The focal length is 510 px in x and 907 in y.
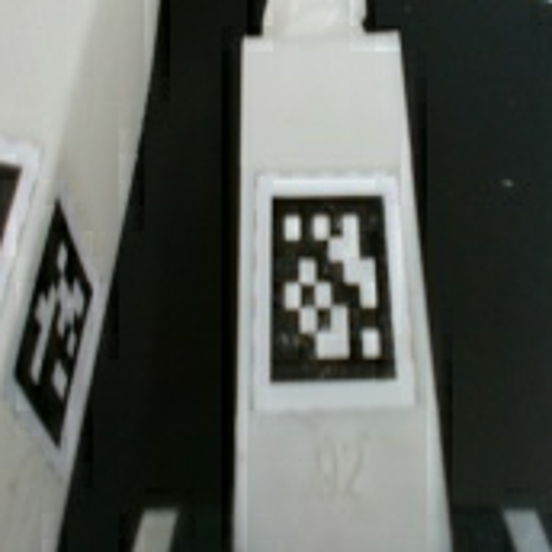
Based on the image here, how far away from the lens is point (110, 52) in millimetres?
108

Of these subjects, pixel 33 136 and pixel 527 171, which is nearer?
pixel 33 136

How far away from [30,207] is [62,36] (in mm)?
22

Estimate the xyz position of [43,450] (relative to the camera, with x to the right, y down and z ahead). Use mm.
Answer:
(-40, 17, 91)

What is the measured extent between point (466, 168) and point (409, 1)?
0.035 metres

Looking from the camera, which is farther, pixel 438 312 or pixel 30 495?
pixel 438 312

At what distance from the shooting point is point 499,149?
12.6cm

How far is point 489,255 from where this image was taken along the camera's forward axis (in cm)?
11.7

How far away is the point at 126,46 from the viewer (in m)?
0.116

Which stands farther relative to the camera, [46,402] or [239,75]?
[239,75]

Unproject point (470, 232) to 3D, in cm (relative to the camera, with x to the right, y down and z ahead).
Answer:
(4.6, -0.6, 11.9)

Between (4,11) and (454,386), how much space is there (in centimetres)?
9.9

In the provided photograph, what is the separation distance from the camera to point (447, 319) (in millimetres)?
112

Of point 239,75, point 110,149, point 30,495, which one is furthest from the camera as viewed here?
point 239,75

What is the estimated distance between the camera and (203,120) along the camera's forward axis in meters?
0.129

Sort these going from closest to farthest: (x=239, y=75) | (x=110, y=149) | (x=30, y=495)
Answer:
(x=30, y=495)
(x=110, y=149)
(x=239, y=75)

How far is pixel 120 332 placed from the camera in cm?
11.1

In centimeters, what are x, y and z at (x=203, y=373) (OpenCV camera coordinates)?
(-1.5, 1.2, 10.9)

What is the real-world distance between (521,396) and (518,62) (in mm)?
57

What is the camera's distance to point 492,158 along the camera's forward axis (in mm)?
126

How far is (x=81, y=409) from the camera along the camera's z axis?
10.4cm

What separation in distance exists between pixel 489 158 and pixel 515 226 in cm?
1.2

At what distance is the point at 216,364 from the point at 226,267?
1.4 centimetres
